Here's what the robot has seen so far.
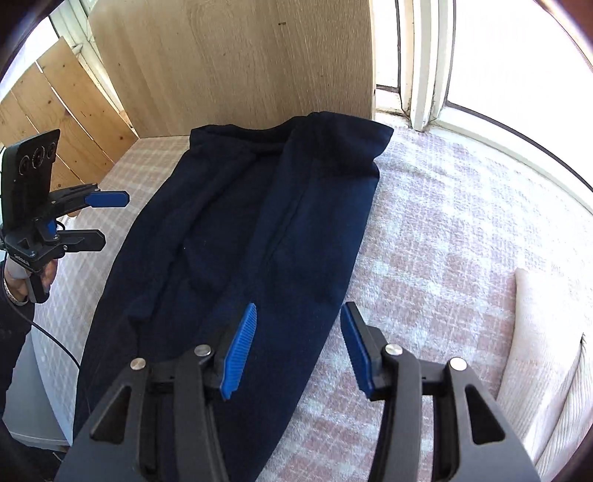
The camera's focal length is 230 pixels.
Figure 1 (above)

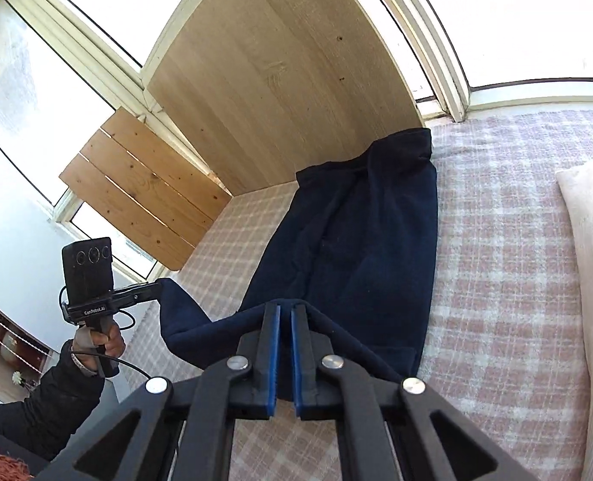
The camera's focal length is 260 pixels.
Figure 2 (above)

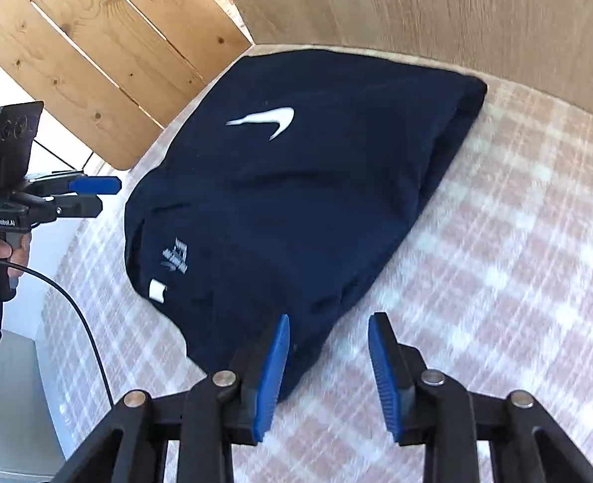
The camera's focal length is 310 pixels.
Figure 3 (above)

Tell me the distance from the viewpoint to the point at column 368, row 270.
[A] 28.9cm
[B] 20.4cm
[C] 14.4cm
B
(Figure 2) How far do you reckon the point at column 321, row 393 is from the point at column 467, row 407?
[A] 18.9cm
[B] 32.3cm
A
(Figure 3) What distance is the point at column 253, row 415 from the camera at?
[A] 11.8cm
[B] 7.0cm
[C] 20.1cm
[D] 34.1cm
B
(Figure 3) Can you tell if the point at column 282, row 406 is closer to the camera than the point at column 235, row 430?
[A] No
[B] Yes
A
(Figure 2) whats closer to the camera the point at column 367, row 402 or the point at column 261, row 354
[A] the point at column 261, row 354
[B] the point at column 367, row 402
B
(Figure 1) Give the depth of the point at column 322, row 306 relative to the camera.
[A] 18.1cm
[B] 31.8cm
A
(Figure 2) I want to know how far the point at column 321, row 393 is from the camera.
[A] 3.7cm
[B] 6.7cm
B
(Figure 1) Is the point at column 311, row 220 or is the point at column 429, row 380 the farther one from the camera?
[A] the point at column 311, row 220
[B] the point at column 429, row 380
A
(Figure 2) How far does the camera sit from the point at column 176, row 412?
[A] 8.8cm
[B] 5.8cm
B
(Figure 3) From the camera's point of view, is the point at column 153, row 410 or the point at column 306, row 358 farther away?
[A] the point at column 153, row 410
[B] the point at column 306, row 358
B
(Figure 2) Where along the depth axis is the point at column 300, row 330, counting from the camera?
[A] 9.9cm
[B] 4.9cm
A
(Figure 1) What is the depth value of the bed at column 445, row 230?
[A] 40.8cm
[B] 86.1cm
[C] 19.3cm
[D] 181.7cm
C
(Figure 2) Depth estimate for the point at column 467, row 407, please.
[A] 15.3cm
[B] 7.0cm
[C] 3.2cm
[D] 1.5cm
A
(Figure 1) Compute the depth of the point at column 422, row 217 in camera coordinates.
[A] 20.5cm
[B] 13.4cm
A
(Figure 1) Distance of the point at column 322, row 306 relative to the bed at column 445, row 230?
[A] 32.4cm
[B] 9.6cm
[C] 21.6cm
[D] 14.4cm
D
